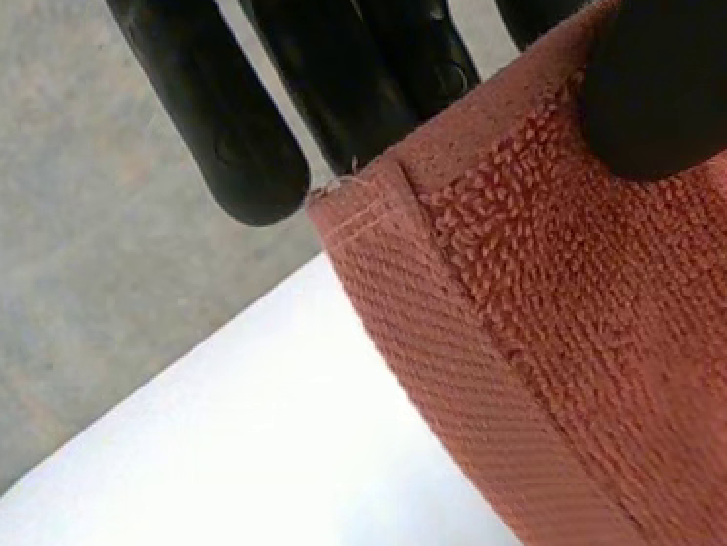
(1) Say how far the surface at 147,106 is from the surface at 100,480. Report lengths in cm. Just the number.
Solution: 25.9
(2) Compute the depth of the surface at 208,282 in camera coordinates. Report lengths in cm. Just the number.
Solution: 62.5
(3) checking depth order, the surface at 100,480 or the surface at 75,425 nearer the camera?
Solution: surface at 100,480
